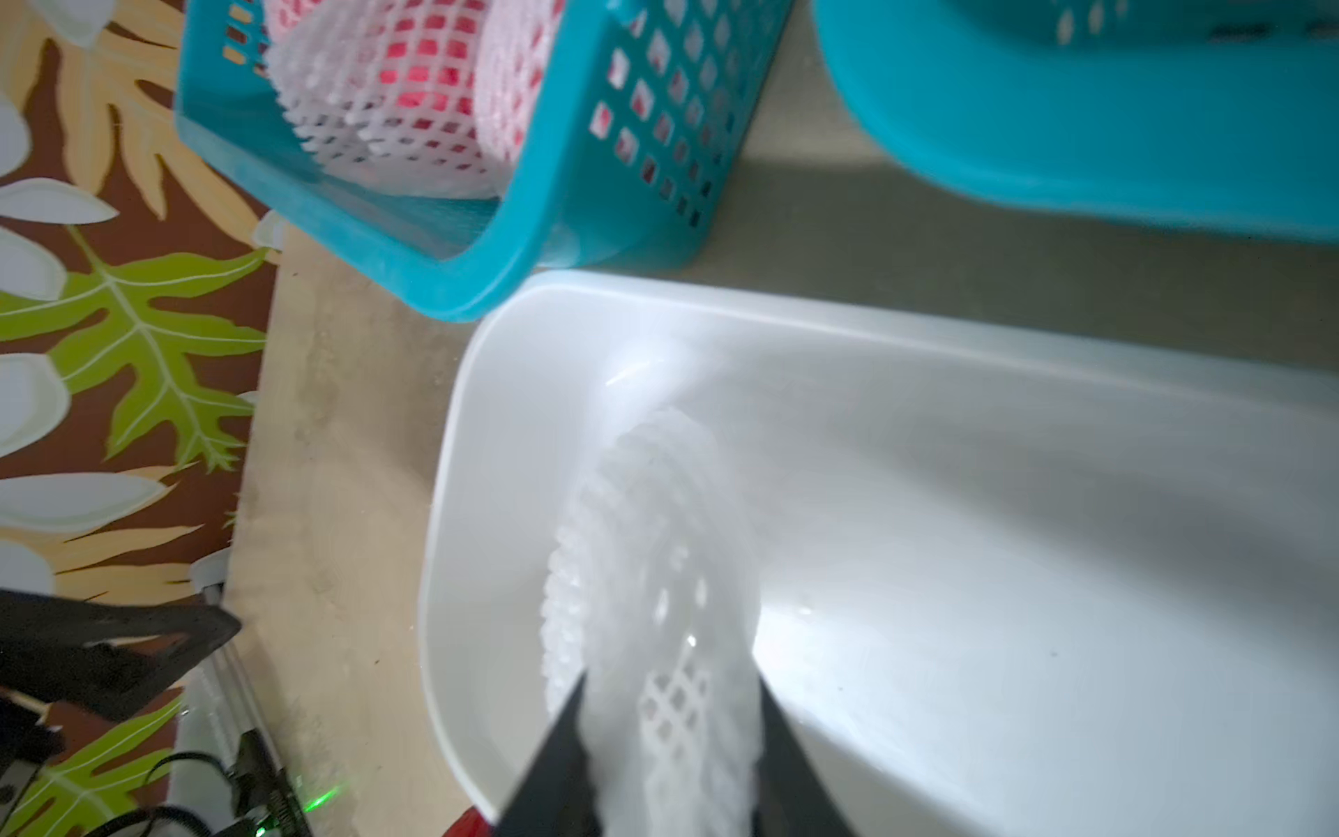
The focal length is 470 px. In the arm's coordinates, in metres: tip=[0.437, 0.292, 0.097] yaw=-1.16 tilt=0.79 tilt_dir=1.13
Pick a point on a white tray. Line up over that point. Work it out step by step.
White tray: at (1048, 646)
Where the gripper would land: (798, 598)
Gap right in the picture ≈ 0.067 m
Gap up in the picture ≈ -0.002 m
Picture right, in the arm's axes = (cos(yaw), sin(yaw)) = (cos(-1.16), sin(-1.16)) = (0.399, -0.917)
Picture up, in the arm's axes = (-sin(yaw), cos(yaw)) = (0.917, 0.399)
Move = gap right × picture right + gap up × picture up = 0.067 × (0.399, -0.917) + (-0.002) × (0.917, 0.399) = (0.025, -0.062) m
Goal = tip + move = (0.437, 0.292) + (0.025, -0.062) = (0.462, 0.230) m
Distance to move = √(0.025² + (-0.062)²) = 0.067 m
Lined up to begin with (within 0.02 m)? 0.067 ≥ 0.02, so no
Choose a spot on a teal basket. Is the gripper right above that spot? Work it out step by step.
Teal basket: at (611, 196)
Where the gripper would land: (798, 598)
Gap right in the picture ≈ -0.018 m
Gap up in the picture ≈ 0.103 m
Picture right, in the arm's axes = (cos(yaw), sin(yaw)) = (cos(-1.16), sin(-1.16)) = (0.399, -0.917)
Picture up, in the arm's axes = (-sin(yaw), cos(yaw)) = (0.917, 0.399)
Move = gap right × picture right + gap up × picture up = -0.018 × (0.399, -0.917) + 0.103 × (0.917, 0.399) = (0.087, 0.058) m
Goal = tip + move = (0.437, 0.292) + (0.087, 0.058) = (0.524, 0.350) m
Distance to move = √(0.087² + 0.058²) = 0.105 m
Lined up (within 0.02 m)? 0.105 ≥ 0.02, so no
